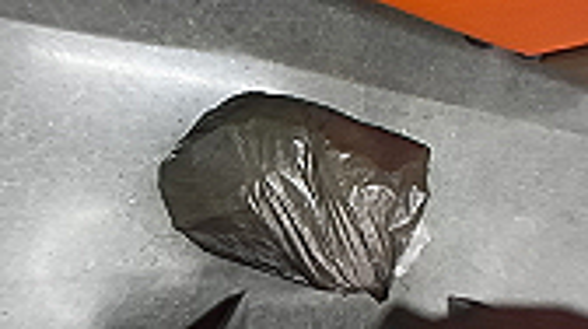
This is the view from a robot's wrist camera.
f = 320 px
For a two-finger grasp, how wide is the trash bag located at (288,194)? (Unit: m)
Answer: 0.293 metres
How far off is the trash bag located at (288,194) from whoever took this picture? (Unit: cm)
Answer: 35.6 centimetres
